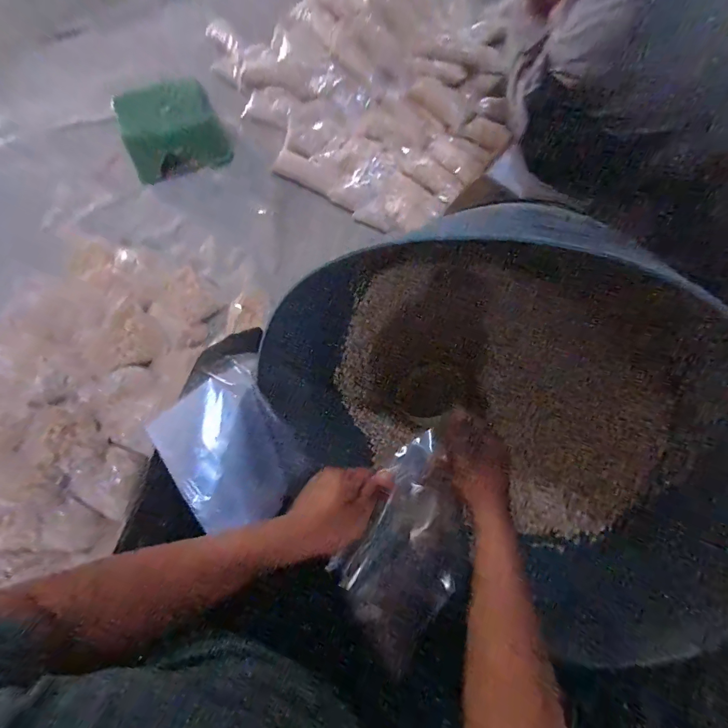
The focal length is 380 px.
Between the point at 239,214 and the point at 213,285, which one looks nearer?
the point at 213,285

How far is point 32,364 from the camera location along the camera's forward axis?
31.49 inches

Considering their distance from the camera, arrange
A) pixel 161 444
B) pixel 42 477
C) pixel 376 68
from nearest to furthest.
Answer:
1. pixel 161 444
2. pixel 42 477
3. pixel 376 68

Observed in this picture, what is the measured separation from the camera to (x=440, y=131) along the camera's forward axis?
1185mm

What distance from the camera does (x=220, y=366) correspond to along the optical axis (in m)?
0.515

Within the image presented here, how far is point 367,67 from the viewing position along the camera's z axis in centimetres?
127.9

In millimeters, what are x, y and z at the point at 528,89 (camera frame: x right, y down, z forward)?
(331, -553, 756)

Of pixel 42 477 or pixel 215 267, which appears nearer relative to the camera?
pixel 42 477

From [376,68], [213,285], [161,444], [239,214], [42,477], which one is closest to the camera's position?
[161,444]

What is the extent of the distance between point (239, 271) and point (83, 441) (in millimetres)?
530

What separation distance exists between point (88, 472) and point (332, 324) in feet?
2.092

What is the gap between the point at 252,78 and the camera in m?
1.222

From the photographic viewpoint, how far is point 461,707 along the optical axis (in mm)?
360

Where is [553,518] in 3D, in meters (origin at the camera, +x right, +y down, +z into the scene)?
(0.338, 0.276, 0.671)

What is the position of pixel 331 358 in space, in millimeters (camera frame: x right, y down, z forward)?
(-50, -8, 565)

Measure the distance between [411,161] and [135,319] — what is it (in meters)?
0.902

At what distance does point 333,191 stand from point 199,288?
508 millimetres

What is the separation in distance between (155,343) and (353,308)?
1.916 feet

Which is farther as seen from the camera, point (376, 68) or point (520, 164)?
point (376, 68)

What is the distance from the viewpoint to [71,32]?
1372 millimetres

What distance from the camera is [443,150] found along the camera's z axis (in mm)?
1155

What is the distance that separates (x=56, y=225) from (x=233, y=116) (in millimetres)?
648

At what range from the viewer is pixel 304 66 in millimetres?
1188
